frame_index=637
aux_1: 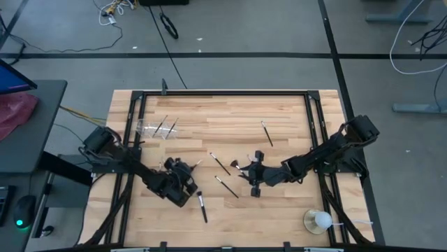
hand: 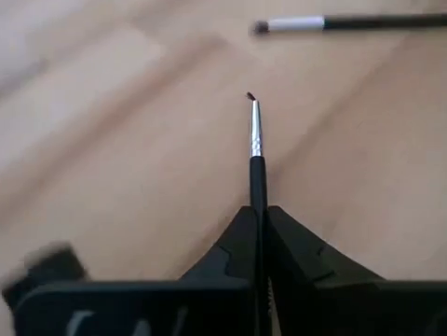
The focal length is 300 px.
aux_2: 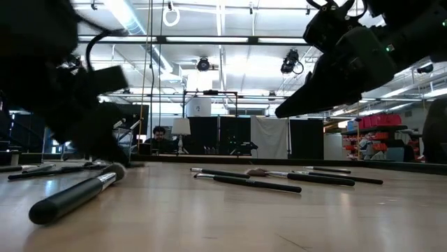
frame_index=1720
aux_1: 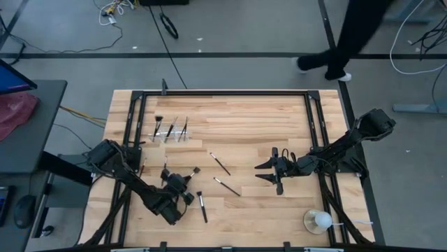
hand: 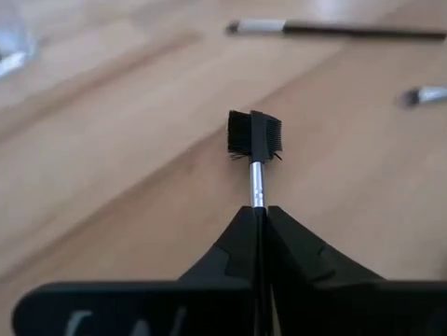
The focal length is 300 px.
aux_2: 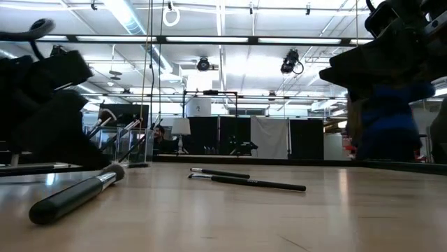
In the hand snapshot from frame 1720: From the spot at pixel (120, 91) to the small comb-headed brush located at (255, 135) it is 84mm.
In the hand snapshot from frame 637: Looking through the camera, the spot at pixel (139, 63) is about 163mm away.
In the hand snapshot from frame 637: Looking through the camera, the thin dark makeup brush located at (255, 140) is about 131mm away.
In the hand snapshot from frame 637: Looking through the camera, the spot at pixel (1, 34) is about 187mm away.
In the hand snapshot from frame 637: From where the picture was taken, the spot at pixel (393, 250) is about 105mm away.
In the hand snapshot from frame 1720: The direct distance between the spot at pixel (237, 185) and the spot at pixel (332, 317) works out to 82mm.
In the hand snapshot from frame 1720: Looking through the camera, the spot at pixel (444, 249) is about 108mm away.
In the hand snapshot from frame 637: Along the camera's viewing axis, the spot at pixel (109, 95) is 154mm out.
